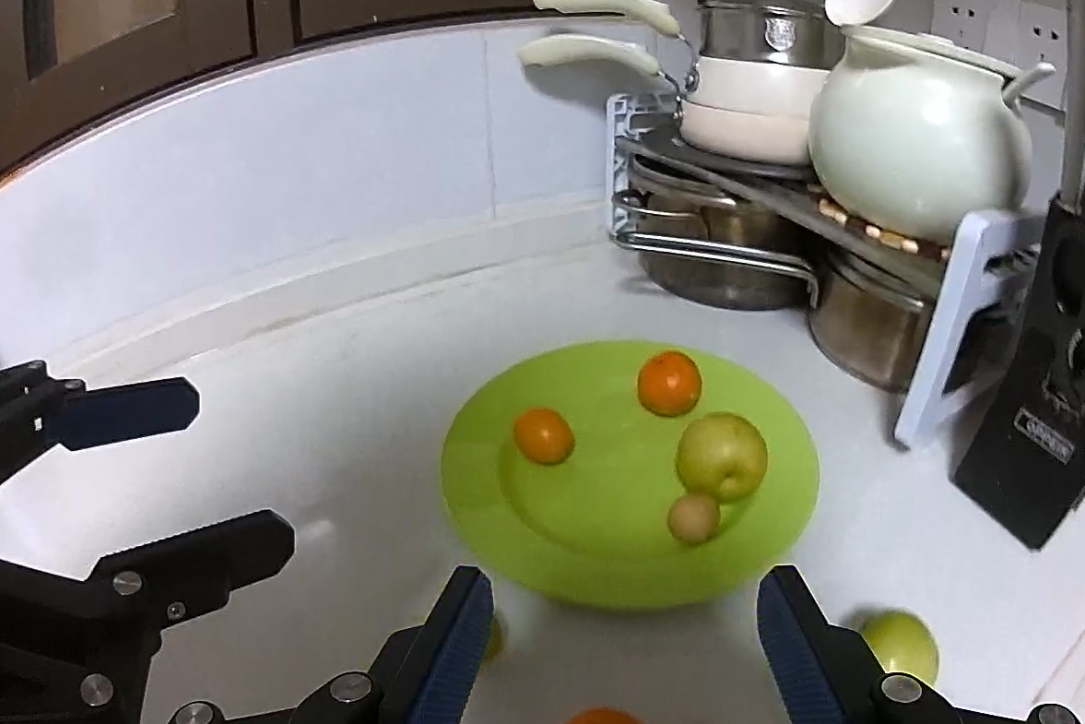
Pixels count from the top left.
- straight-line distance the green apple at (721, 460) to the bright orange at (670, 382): 82 millimetres
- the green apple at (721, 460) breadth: 49 millimetres
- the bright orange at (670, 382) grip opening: 41 millimetres
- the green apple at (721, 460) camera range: 289 millimetres
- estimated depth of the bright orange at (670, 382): 354 millimetres
